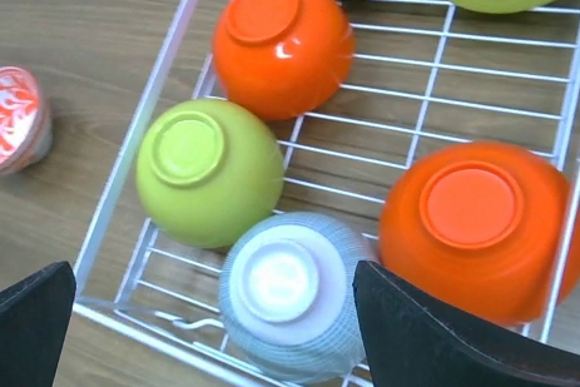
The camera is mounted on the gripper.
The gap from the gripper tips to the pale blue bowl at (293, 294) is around 13.2 cm.
